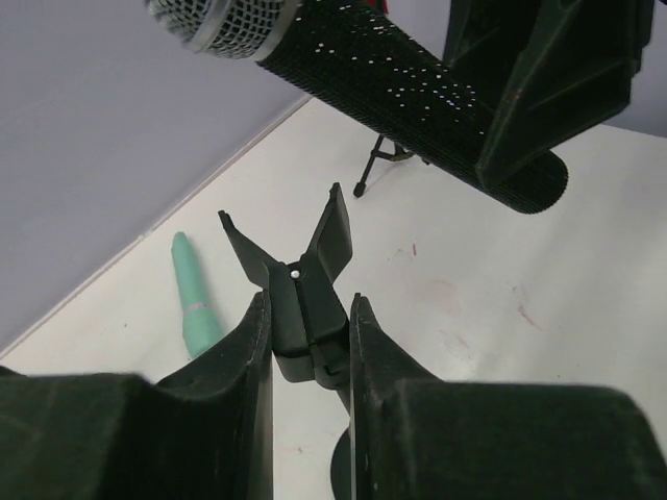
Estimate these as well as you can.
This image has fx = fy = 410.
What is the distance between the camera and pixel (125, 24) in m?
0.550 m.
What is the depth value of pixel (595, 155) in m?
0.558 m.
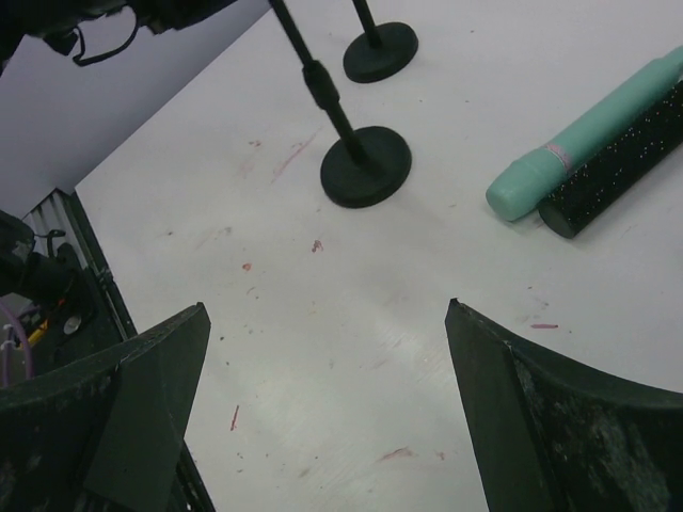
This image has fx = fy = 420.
What is the distance between the camera and pixel (229, 314) in m?
0.473 m.
What is the depth value of pixel (458, 330) in m?
0.136 m.
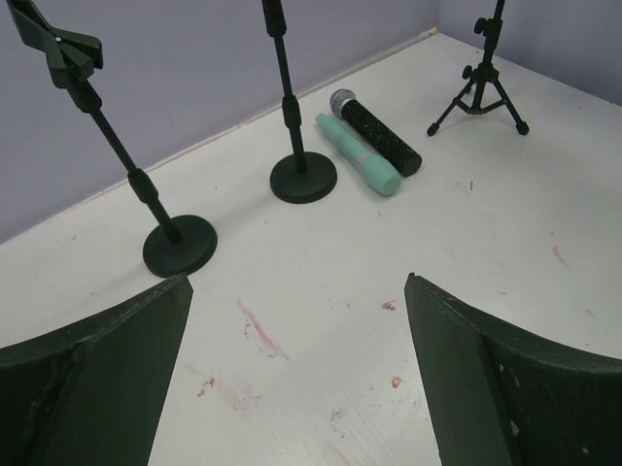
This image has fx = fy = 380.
What is the distance between the camera and pixel (463, 114) in m?
0.687 m.
What is the depth value of pixel (480, 161) in m?
0.606 m.
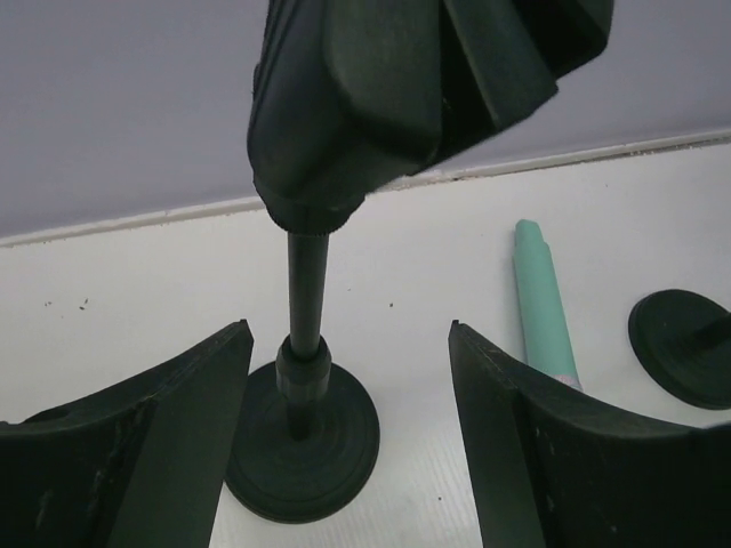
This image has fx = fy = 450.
What is the distance between the camera and pixel (474, 170) in m?
0.485 m.
What is the depth value of pixel (470, 266) in m?
0.411 m.
